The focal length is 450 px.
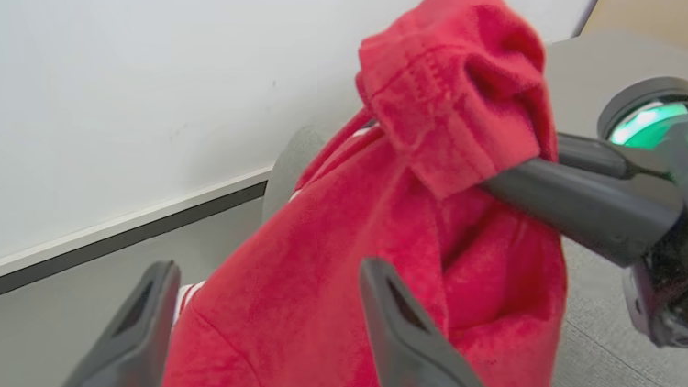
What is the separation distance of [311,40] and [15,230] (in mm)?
598

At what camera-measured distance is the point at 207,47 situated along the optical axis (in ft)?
2.274

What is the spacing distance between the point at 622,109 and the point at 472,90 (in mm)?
125

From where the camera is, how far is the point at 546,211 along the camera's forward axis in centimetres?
15.7

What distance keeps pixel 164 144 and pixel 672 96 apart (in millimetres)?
672

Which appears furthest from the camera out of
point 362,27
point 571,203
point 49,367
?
point 362,27

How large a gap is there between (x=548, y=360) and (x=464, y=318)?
33 mm

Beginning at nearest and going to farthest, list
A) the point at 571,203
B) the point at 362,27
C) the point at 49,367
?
the point at 571,203 < the point at 49,367 < the point at 362,27

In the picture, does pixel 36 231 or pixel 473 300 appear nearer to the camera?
pixel 473 300

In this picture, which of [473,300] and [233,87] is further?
[233,87]

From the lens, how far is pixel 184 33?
651 millimetres

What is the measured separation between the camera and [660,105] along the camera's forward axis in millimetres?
211

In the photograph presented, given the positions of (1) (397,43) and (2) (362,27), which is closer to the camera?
(1) (397,43)

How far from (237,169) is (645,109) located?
2.467 ft

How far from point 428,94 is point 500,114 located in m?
0.025

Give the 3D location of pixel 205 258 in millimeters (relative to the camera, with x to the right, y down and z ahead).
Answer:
(-260, 120, 809)

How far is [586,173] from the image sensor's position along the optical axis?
6.15 inches

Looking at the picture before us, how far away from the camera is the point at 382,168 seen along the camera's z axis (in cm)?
14.6

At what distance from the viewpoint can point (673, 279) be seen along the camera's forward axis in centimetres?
14.7

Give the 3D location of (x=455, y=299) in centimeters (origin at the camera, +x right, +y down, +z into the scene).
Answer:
(3.7, 3.6, 16.0)

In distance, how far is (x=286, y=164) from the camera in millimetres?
609

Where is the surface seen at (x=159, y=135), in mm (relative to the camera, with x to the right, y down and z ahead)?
(-301, -98, 706)

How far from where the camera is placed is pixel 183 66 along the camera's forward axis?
677mm
